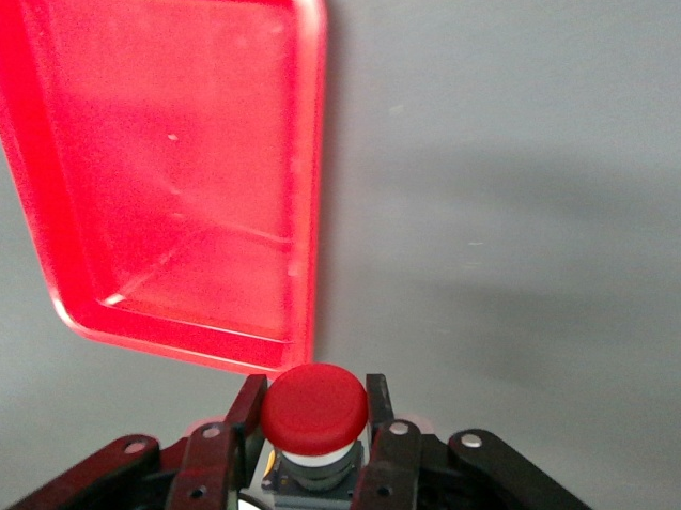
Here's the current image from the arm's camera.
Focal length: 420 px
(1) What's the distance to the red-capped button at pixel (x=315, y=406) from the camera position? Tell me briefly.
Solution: Approximately 13.3 cm.
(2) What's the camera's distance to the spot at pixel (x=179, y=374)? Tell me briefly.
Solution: Around 45.9 cm.
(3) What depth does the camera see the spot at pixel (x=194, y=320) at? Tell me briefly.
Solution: That's 41.8 cm.
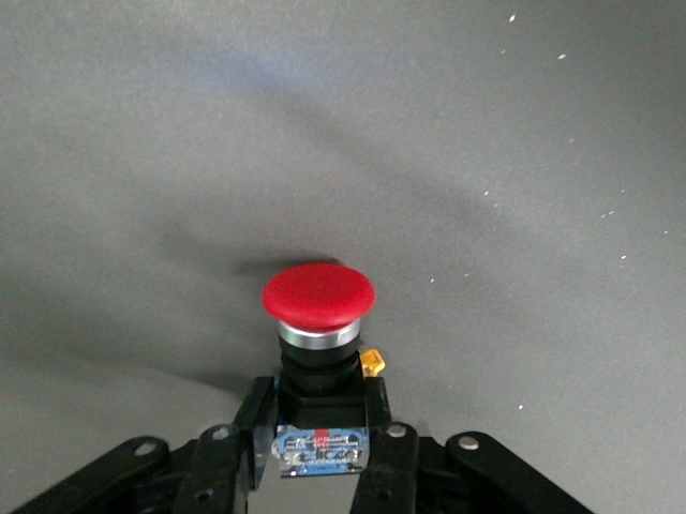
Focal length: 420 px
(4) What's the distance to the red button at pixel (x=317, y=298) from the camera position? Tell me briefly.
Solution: Approximately 13.5 cm.
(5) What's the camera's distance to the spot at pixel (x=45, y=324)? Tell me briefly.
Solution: Around 15.5 cm.
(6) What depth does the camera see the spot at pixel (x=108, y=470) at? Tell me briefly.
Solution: That's 10.0 cm.
